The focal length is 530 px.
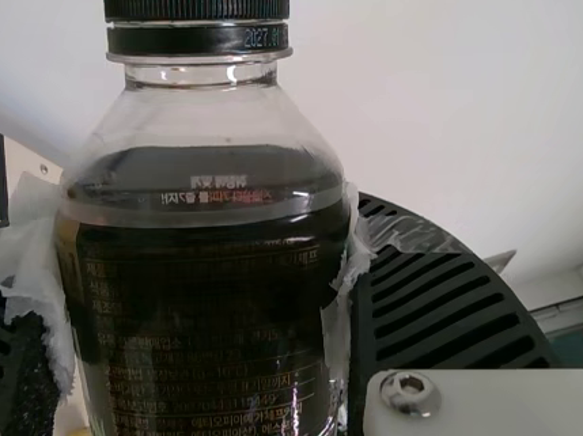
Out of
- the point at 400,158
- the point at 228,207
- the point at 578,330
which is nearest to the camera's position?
the point at 228,207

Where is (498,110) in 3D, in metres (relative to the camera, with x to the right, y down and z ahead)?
(0.301, -0.157, 0.785)

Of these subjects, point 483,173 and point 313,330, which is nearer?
point 313,330

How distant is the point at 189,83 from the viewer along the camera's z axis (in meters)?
0.098

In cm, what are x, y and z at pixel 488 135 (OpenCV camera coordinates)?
(30.6, -13.0, 83.9)

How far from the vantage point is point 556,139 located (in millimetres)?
891

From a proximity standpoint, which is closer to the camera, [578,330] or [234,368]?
[234,368]

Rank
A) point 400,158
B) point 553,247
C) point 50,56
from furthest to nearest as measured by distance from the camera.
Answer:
point 553,247, point 400,158, point 50,56

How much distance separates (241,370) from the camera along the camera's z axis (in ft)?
0.312

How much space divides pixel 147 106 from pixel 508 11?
2.078ft

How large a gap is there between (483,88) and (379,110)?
0.145 m

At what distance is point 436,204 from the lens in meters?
1.024

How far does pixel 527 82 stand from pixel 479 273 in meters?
0.735

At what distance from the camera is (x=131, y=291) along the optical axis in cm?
8.9

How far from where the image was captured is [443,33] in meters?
0.631

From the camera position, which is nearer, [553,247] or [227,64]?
[227,64]

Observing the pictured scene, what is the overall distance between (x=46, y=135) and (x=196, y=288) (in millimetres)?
665

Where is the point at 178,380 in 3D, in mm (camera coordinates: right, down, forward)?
(-20, 29, 94)

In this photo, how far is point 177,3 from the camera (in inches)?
3.51

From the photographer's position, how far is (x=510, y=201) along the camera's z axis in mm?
1073

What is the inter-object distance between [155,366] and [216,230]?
27 millimetres

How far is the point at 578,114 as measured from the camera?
83.8 centimetres
